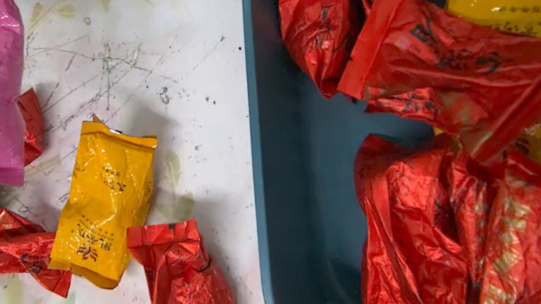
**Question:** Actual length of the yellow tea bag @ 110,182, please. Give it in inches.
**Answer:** 4.0

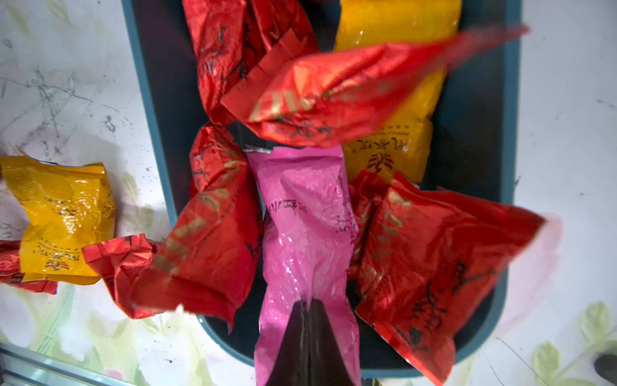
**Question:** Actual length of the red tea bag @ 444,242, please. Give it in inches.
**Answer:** 2.9

